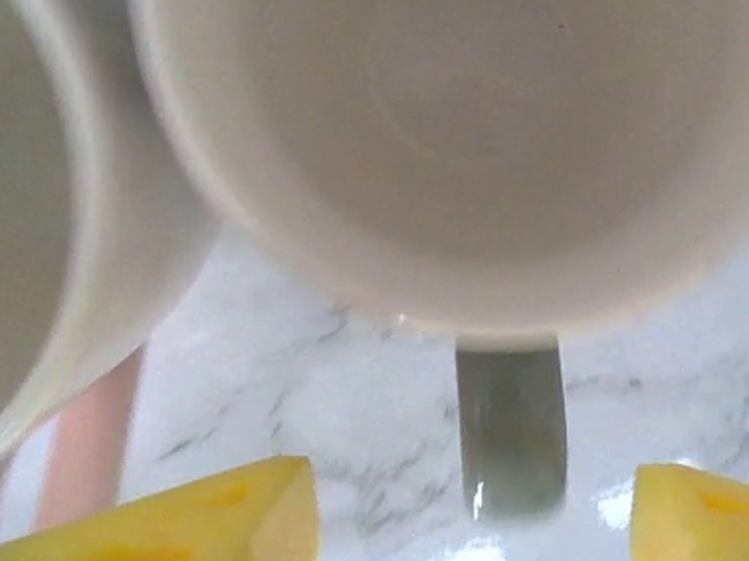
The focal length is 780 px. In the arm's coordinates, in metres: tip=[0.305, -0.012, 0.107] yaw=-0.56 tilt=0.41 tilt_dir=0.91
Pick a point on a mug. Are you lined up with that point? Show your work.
Mug: at (492, 14)
Where the gripper would land: (461, 338)
Offset right in the picture ≈ 0.007 m
Offset up in the picture ≈ 0.077 m
Picture right, in the arm's axes = (cos(yaw), sin(yaw)) = (cos(-0.56), sin(-0.56)) = (0.847, -0.531)
Picture up, in the arm's axes = (-sin(yaw), cos(yaw)) = (0.531, 0.847)
Move = offset right × picture right + offset up × picture up = 0.007 × (0.847, -0.531) + 0.077 × (0.531, 0.847) = (0.047, 0.062) m
Goal = tip + move = (0.305, -0.012) + (0.047, 0.062) = (0.352, 0.050) m
Distance to move = √(0.047² + 0.062²) = 0.078 m
Lined up (within 0.02 m)? 0.078 ≥ 0.02, so no
